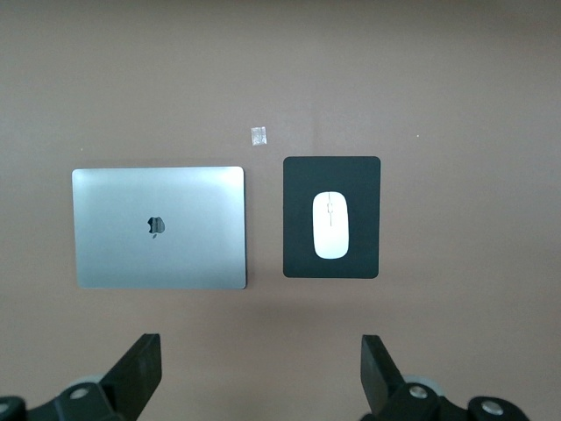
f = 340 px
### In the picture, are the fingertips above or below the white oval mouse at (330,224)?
Below.

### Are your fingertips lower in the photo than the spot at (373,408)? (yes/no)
No.

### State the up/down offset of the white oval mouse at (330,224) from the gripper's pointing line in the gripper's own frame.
Up: 0.9 centimetres.

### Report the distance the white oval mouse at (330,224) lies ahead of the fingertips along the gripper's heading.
40.9 centimetres.

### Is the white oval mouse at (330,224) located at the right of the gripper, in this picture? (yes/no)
Yes.

